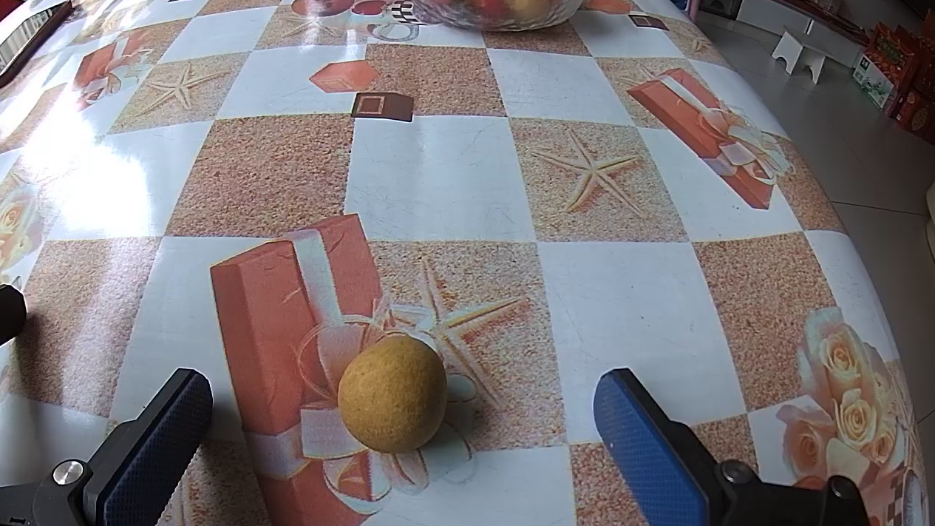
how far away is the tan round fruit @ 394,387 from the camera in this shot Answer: About 93 millimetres from the camera.
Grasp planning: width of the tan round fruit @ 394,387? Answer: Around 24 millimetres, I'd say.
